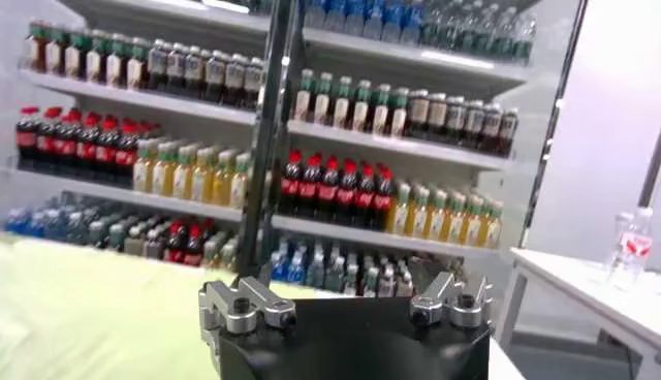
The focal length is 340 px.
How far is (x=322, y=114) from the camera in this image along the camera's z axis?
1.043 meters

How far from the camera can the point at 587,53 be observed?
1705mm

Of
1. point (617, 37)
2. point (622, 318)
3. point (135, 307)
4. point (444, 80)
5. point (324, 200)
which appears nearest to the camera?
point (135, 307)

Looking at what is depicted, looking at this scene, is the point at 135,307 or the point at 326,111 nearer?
the point at 135,307

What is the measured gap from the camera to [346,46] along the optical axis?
106.6 cm

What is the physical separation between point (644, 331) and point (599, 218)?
1627 mm

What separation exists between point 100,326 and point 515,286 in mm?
1007

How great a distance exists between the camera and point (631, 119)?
177.2 cm

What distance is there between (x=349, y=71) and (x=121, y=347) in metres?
1.106

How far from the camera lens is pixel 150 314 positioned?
333 mm

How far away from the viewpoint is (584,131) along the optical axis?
1.796 metres

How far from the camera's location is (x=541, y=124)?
114.3cm

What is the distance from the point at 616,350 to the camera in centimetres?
194.6

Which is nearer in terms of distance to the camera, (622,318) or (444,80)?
(622,318)

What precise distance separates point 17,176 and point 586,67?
2.325 meters

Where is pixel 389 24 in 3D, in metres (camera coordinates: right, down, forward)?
(0.172, -0.525, 1.055)

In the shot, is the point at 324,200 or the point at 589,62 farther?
the point at 589,62

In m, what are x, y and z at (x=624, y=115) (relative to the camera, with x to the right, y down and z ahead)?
(1.511, -0.411, 1.768)

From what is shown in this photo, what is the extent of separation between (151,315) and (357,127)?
2.751ft

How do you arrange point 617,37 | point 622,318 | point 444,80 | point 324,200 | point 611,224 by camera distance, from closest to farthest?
point 622,318
point 324,200
point 444,80
point 617,37
point 611,224

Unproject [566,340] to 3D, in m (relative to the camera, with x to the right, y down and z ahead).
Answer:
(1.346, 0.846, 1.967)

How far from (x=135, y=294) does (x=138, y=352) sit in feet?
0.291

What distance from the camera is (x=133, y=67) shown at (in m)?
0.990
